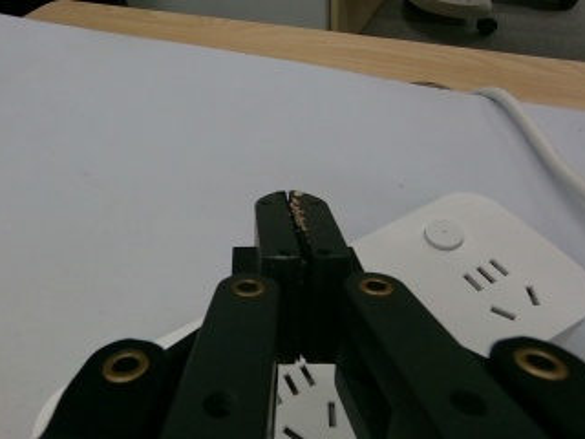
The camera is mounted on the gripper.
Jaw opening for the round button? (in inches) Around 0.6 inches, I'd say.
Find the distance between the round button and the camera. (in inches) Depth: 6.6 inches.
